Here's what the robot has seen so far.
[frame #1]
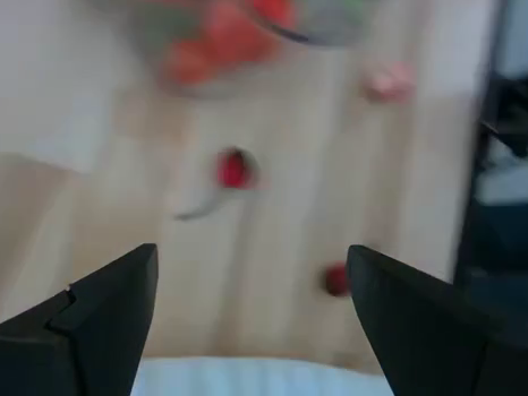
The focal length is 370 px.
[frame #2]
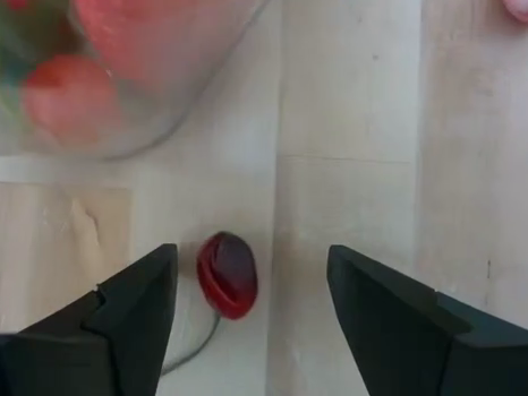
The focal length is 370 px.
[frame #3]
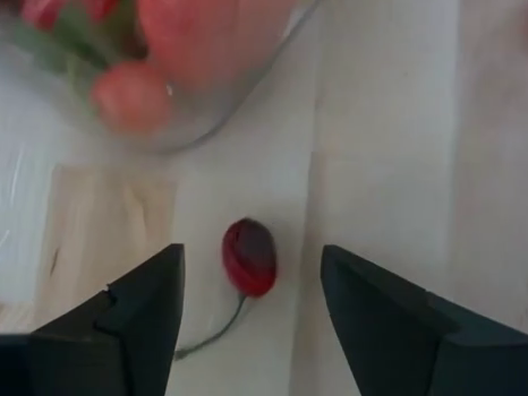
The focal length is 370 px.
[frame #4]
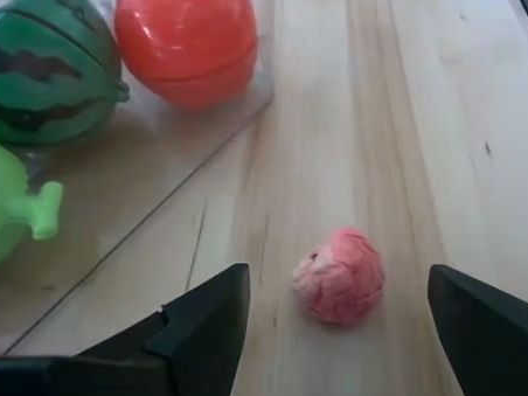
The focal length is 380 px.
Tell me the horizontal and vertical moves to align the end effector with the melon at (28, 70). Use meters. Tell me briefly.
Jog 0.091m to the left and 0.057m up.

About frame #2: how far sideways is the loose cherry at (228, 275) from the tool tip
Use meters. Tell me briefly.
0.008m to the left, more or less.

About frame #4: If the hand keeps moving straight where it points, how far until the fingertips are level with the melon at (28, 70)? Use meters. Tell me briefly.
It's 0.020m.

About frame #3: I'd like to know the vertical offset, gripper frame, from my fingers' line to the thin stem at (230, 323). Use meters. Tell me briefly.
Approximately 0.025m down.

